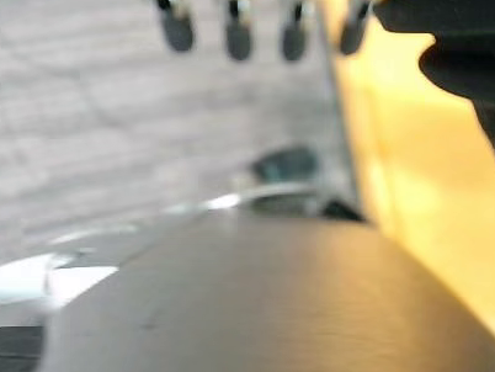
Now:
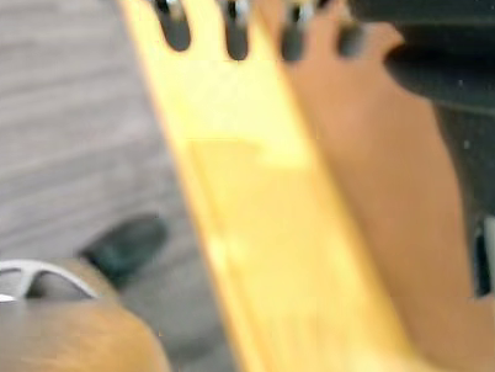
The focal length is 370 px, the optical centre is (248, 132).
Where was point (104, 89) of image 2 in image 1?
[276, 24]
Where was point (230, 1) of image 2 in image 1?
on the gripper
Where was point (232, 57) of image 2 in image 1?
on the gripper
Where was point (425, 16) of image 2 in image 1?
on the gripper
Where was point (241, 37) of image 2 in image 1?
on the gripper
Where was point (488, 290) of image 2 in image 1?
on the gripper
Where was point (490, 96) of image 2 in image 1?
on the gripper
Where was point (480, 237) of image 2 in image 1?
on the gripper
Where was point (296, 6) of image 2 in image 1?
on the gripper
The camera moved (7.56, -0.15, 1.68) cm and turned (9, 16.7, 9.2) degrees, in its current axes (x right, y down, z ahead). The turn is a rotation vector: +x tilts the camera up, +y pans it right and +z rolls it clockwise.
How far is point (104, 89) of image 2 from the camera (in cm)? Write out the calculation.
Match in image 1: (276, 24)
Lens distortion: small
Corrected for the turn = (276, 24) rotated by (-9, -16.7, -9.2) degrees = (155, 89)
Parallax in x = 155 - 104 = 51 px
Pixels from centre = 155 - 248 = -93 px
Depth = (focal length · move right - pixels from centre · move ahead) / parallax = (370 · 7.56 - (-93) · 1.68) / 51 = (2797.2 - (-156.24)) / 51 = 2953.44 / 51 = 57.9 cm
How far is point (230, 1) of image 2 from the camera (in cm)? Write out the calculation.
Match in image 1: it moves with the camera, so can't triangulate
Depth by eye ≈ 15.5 cm
